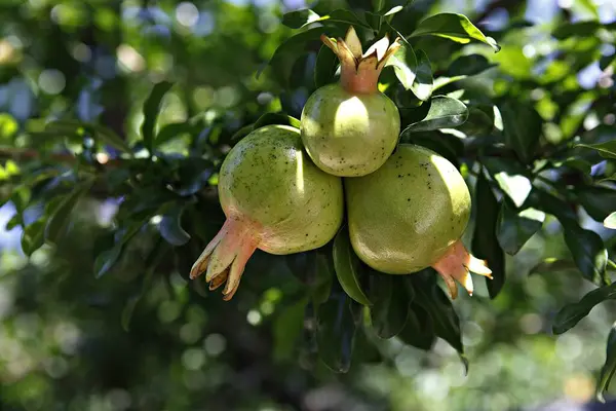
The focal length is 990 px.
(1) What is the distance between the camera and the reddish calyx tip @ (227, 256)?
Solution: ~42.9 cm
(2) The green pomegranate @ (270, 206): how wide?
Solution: ~5.5 cm
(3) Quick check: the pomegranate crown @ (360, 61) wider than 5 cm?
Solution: no
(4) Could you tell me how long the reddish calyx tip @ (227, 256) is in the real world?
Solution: ~3.3 cm
